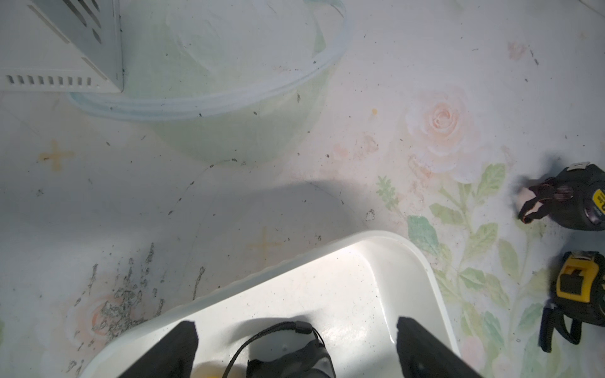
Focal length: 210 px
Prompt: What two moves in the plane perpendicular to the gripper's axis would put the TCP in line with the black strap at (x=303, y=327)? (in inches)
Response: right by 0.3 inches and down by 3.9 inches

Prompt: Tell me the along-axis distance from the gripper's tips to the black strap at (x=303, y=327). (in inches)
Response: 2.6 inches

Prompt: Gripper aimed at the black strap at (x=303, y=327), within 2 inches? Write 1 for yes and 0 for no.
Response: 0

